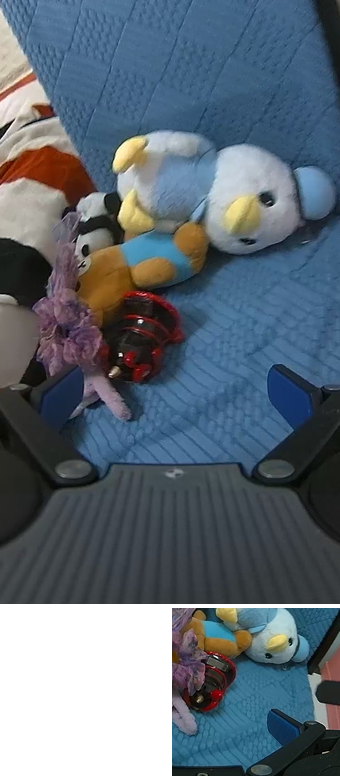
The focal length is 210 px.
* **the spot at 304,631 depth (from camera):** 51.5 cm
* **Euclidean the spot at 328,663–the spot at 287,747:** 48.3 cm
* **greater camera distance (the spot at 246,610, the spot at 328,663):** the spot at 328,663
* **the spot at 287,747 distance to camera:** 8.3 cm
